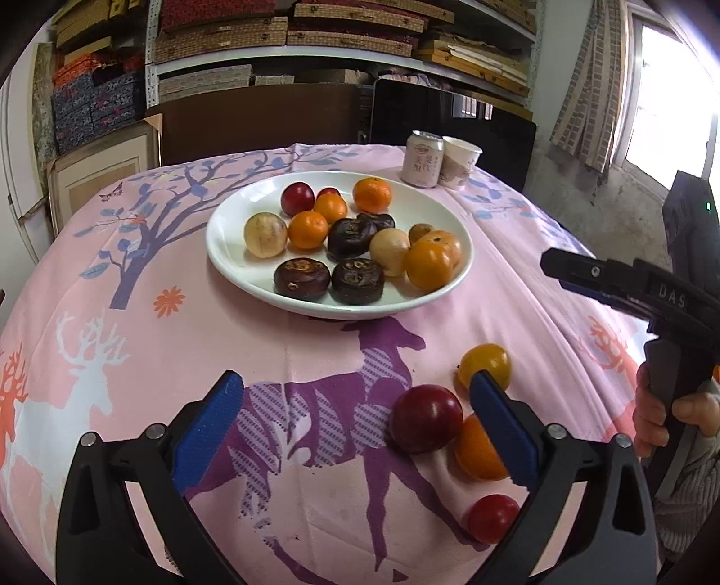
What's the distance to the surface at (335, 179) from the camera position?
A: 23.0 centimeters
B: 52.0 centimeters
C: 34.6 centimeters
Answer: C
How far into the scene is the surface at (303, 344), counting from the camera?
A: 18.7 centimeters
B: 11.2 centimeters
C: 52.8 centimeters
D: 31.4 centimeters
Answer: A
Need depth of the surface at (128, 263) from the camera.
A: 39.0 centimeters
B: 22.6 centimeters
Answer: B
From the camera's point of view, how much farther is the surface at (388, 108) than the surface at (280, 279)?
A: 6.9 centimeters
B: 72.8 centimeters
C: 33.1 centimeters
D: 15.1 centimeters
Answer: B
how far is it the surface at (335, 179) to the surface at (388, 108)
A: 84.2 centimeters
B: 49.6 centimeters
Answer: A
